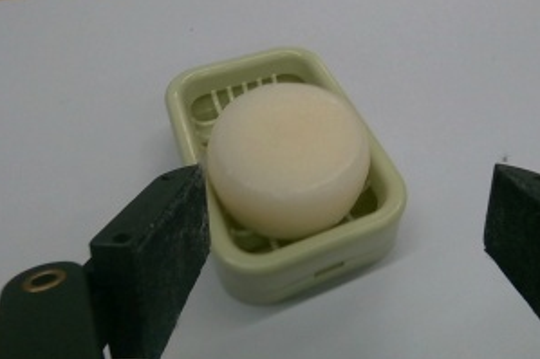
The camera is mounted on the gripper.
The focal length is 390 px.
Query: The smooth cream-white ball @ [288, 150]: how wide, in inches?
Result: 2.6 inches
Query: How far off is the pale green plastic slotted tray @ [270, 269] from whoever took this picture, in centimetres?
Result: 14.5 centimetres
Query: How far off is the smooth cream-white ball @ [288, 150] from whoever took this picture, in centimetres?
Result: 15.4 centimetres
